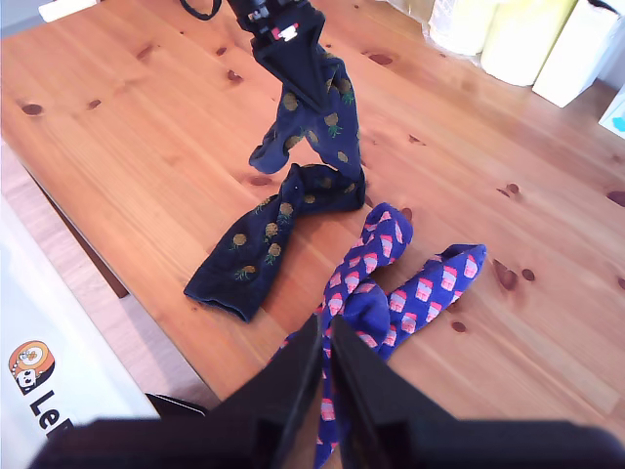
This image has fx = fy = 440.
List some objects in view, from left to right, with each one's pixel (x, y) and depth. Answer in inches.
1. white box: [58, 371]; 15.7 in
2. yellow paper roll: [521, 35]; 25.4 in
3. white box: [578, 56]; 23.9 in

